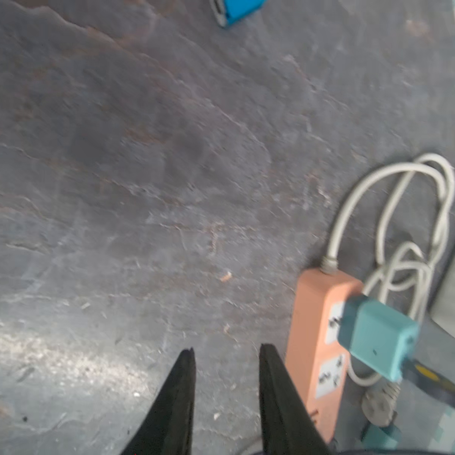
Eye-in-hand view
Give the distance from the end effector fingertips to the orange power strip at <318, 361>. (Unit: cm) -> Distance is 14.7 cm.
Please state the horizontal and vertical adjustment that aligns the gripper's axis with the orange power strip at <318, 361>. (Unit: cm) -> It's 7.7 cm right and 10.1 cm down.
